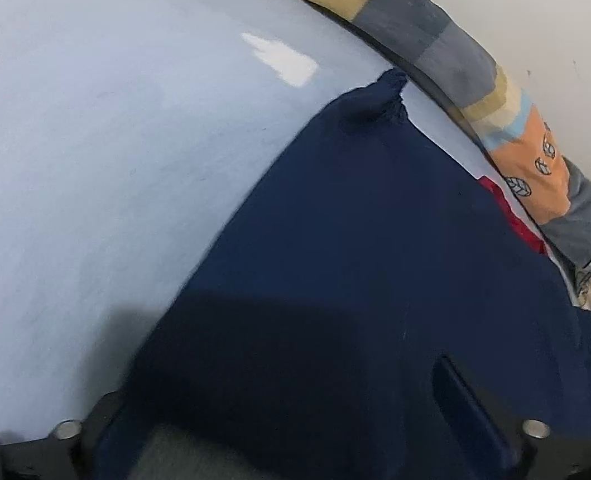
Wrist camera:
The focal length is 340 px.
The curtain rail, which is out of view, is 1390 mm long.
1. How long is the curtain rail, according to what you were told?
The curtain rail is 1390 mm long.
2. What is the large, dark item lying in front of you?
It is a piece of navy blue cloth that looks like a garment.
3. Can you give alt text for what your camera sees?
A gripper hovers over navy cloth on a pale blue sheet, with multicoloured patterned fabric in the upper right corner.
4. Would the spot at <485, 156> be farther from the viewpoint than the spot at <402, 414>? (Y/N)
Y.
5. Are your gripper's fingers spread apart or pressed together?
Spread apart
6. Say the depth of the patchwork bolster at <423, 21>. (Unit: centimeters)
40.8
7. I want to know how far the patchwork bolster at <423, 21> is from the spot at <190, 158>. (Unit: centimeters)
45.1
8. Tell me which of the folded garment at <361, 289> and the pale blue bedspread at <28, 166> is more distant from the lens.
folded garment
